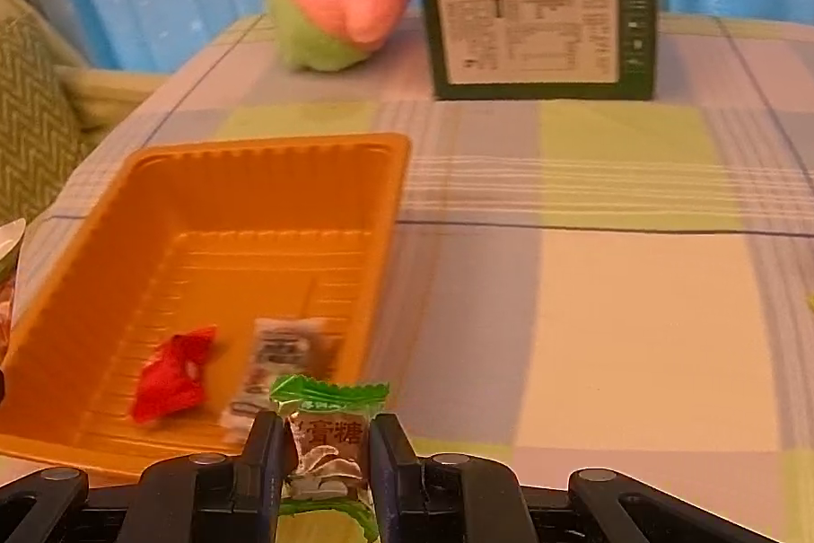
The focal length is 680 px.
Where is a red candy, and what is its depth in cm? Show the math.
Pixel: (170, 383)
Edges: (142, 369), (201, 379)
Apparent size = sqrt((201 - 142)**2 + (379 - 369)**2) = 60 px
Actual size ~ 3.5 cm
Depth = focal length * actual size / apparent size = 680 * 3.5 / 60 = 39.7 cm
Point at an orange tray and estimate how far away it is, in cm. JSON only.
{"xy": [209, 233], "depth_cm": 51.4}
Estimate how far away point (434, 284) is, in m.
0.43
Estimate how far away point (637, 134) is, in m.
0.50
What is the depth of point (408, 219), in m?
0.48
